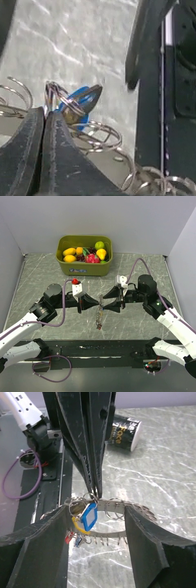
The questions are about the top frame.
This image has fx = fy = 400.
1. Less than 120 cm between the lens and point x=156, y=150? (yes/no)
yes
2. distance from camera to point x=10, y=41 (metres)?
0.537 m
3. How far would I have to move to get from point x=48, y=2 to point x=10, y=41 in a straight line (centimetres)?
9.4 cm
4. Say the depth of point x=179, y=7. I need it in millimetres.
597 mm
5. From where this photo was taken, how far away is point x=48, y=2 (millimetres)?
588 mm
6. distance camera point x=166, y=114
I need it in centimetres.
50.5 cm
